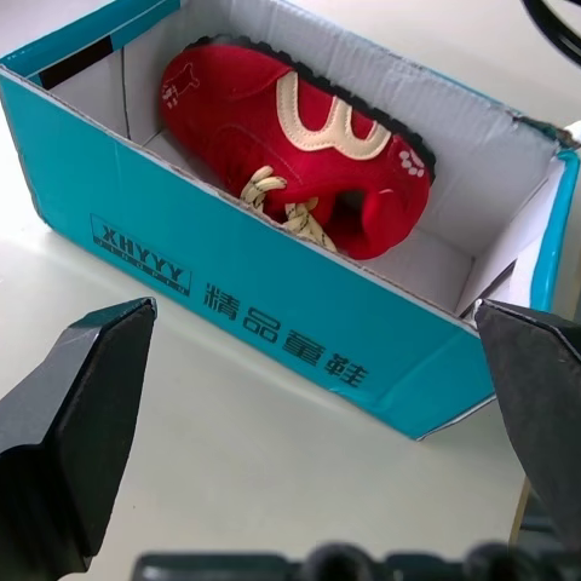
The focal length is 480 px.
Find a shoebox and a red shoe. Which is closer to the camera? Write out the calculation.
Shoebox: pixel (378, 329), depth ≈ 16.1 cm
Red shoe: pixel (286, 144), depth ≈ 23.0 cm
Comparison: 16.1 < 23.0
Closer to the camera: shoebox
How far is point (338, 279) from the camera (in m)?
0.152
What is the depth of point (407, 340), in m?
0.159
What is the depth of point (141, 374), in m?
0.090
